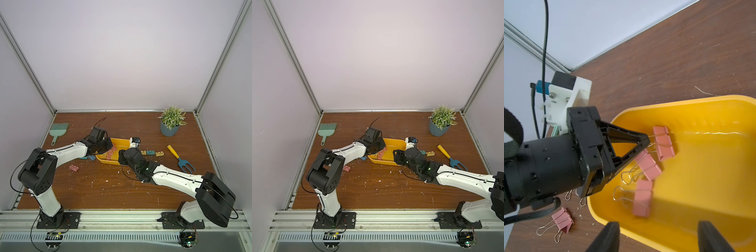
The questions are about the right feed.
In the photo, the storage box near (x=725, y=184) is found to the right of the gripper.
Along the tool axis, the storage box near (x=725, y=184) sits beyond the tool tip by 10.5 centimetres.
